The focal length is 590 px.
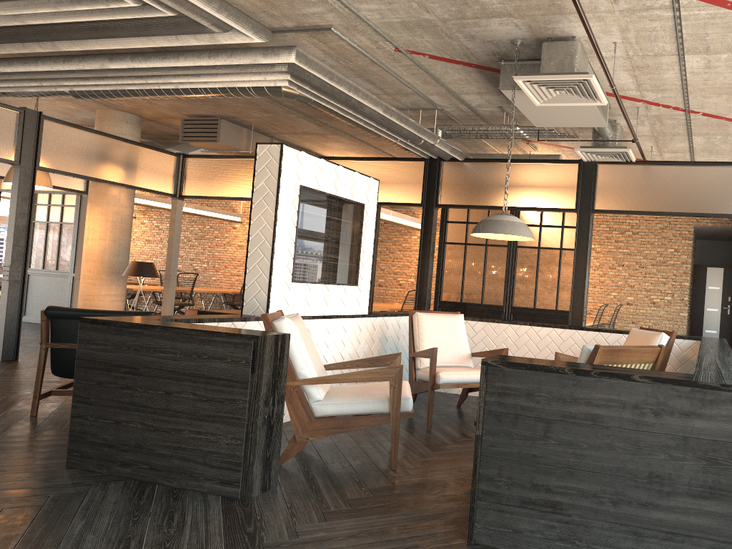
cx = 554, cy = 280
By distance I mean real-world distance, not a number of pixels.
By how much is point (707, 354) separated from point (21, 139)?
296 inches

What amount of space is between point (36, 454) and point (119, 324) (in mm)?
1033

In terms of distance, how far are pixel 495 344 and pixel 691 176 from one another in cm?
284

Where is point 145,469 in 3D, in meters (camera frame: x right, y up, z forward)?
(-2.15, -0.99, 3.13)

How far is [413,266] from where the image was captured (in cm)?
1268

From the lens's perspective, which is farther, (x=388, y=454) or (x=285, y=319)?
(x=388, y=454)

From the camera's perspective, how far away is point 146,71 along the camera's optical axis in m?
4.84

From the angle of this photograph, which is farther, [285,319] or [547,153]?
[547,153]

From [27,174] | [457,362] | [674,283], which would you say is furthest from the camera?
[674,283]

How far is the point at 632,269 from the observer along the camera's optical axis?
37.8ft

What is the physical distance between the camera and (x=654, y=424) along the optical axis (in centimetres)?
248

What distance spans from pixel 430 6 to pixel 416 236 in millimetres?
8815

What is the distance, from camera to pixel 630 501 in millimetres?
2494

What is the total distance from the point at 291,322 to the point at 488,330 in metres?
2.88

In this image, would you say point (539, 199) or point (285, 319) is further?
point (539, 199)

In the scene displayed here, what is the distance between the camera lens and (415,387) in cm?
519

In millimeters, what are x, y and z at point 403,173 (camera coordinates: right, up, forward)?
(-1914, 1355, 7518)

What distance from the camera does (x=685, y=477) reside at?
244 cm

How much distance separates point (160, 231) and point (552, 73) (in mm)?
13831

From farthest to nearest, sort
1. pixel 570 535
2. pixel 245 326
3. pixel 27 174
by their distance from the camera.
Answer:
pixel 27 174 > pixel 245 326 > pixel 570 535

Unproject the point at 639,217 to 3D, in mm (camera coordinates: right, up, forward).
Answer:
(1639, 1217, 11516)

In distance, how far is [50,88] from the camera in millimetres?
5586

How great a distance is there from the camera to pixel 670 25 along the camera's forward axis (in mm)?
4209
